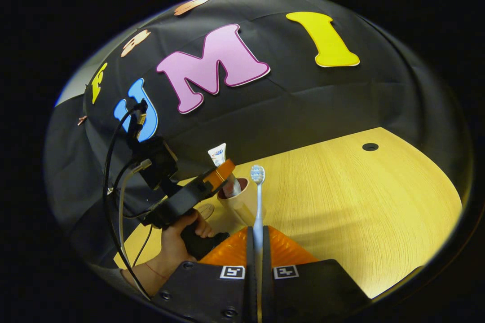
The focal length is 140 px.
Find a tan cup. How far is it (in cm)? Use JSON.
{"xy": [240, 205], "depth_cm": 22.2}
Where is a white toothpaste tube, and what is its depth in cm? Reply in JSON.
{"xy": [232, 189], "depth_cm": 25.0}
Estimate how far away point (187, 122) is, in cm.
48.8
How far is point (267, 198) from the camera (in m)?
0.356
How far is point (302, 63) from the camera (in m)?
0.312
